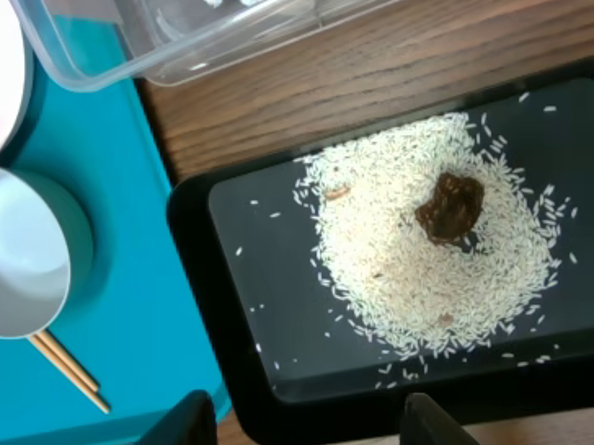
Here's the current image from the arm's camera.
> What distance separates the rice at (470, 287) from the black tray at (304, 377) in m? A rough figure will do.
Somewhere around 0.13 meters.
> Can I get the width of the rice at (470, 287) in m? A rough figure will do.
That'd be about 0.13 meters.
